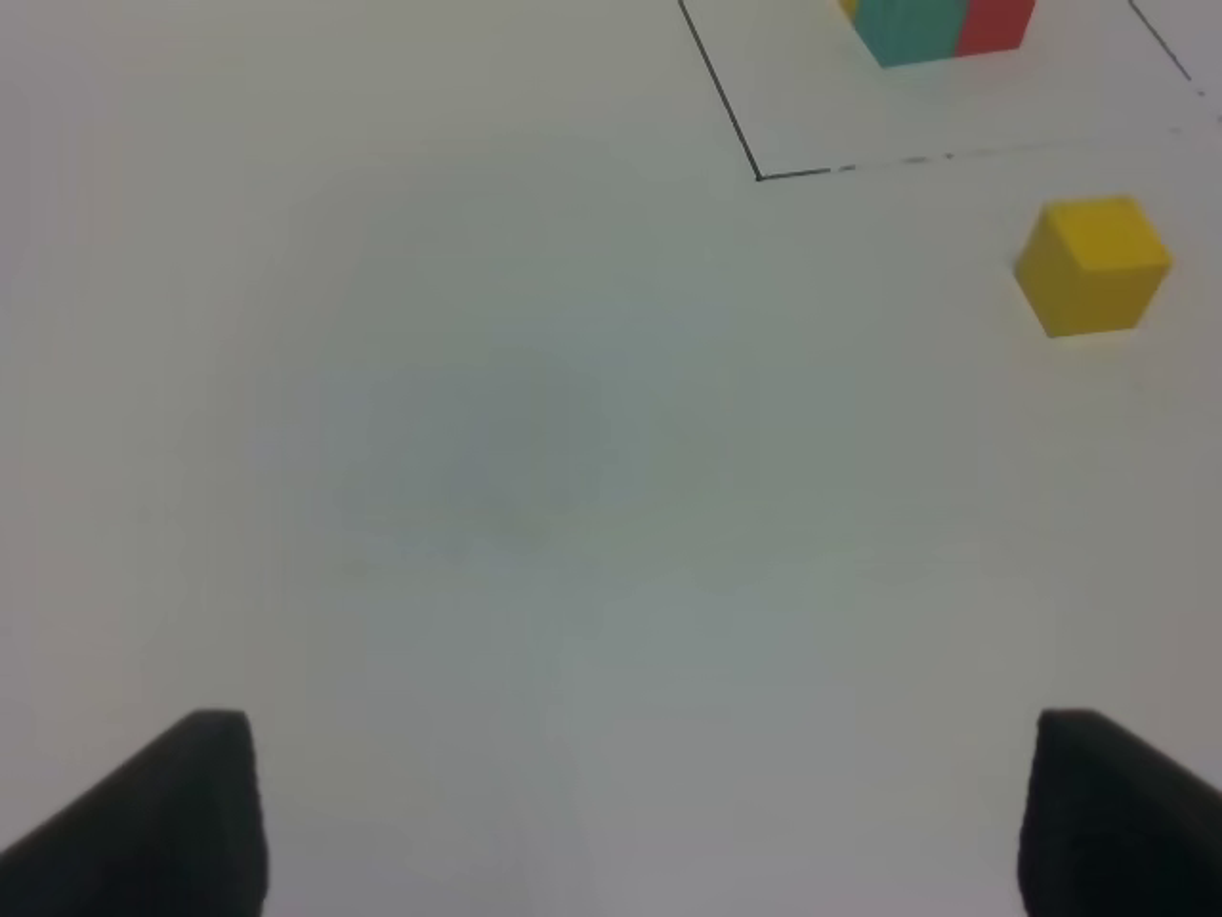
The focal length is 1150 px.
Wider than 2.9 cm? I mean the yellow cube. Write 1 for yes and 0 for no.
1
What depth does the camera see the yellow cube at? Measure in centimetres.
45.9 cm
